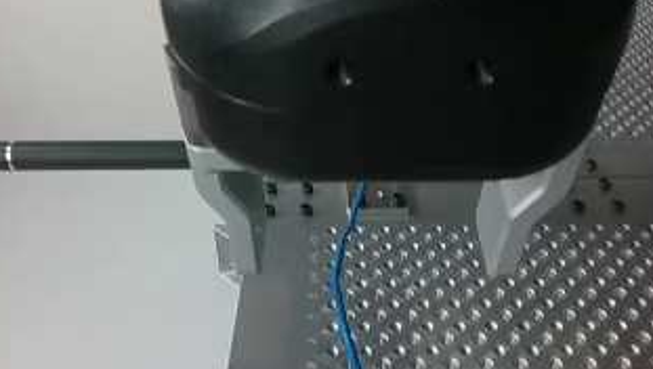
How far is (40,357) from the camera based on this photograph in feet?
4.15

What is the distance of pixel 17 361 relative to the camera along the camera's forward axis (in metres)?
1.26

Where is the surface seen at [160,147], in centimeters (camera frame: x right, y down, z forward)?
(-16.7, -3.7, 64.7)

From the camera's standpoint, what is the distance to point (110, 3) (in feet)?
5.40

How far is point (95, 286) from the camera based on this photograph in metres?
1.44

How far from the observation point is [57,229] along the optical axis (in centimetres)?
161.7

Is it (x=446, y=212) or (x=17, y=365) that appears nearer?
(x=446, y=212)

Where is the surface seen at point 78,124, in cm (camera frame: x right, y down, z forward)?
(-70.5, -16.9, 183.9)

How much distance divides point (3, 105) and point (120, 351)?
0.91 metres

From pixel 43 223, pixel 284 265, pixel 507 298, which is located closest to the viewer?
pixel 507 298

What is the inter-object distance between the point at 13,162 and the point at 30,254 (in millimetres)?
1002

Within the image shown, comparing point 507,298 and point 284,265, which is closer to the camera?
point 507,298

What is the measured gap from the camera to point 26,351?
1.28 metres

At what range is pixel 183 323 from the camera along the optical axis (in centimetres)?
133.4

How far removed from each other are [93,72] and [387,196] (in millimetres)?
1447

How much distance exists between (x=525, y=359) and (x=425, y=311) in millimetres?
68

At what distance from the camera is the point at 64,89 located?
70.06 inches

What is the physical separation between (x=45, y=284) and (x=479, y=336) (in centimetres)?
128.9

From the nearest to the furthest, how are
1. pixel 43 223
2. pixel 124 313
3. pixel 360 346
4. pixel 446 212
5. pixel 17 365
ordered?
1. pixel 360 346
2. pixel 446 212
3. pixel 17 365
4. pixel 124 313
5. pixel 43 223

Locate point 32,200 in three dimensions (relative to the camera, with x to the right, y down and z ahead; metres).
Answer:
(-0.792, 0.043, 1.730)

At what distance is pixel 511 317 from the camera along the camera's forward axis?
0.40m

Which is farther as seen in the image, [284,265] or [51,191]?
[51,191]

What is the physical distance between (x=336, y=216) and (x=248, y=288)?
0.10 metres
